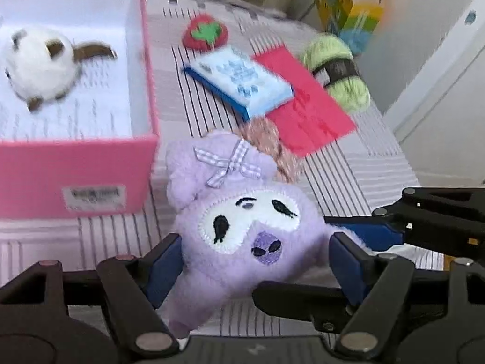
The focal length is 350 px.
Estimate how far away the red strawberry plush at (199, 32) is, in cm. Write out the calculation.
Actual size ≈ 5.6 cm
Edge pixels: (187, 25), (221, 46)
Size in the image = sqrt((221 - 187)^2 + (46 - 25)^2) = 40 px
Depth = focal length * actual size / size in the image = 350 * 5.6 / 40 = 49.0 cm
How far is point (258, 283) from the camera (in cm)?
14.7
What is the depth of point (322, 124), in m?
0.420
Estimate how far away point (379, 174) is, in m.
0.466
